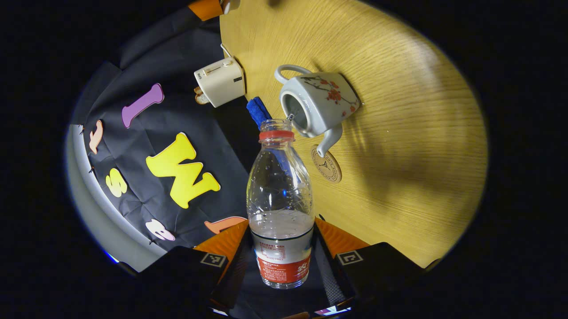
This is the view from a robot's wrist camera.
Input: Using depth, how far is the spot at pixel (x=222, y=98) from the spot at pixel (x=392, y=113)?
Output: about 53.7 cm
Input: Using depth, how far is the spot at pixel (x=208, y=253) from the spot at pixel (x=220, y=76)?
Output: about 52.3 cm
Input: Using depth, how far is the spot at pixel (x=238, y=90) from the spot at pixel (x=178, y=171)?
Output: about 49.3 cm
